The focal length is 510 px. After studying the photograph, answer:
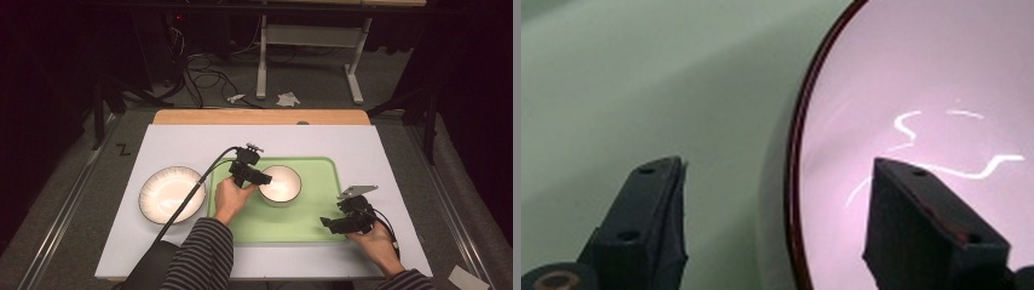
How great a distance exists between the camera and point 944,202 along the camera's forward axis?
96mm

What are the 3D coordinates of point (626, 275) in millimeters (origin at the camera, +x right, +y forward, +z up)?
(-23, 75, -20)

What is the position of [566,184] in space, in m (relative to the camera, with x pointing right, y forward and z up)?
(-0.079, 0.182, -0.015)

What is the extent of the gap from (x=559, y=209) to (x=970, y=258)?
0.479 ft

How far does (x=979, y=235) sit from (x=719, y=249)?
132 millimetres

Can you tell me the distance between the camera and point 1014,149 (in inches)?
8.36

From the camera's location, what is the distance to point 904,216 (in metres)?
0.10

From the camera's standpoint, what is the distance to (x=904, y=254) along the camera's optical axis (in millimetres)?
97

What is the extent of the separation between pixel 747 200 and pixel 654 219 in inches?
5.14

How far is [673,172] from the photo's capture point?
10.8cm

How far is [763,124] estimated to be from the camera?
22.5 cm

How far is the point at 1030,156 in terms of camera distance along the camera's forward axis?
0.697 ft

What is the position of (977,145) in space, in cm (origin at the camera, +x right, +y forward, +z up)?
(7.9, 21.0, 0.0)

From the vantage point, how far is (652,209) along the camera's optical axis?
0.09 metres

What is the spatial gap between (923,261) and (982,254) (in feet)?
0.04

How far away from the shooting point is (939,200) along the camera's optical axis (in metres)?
0.10
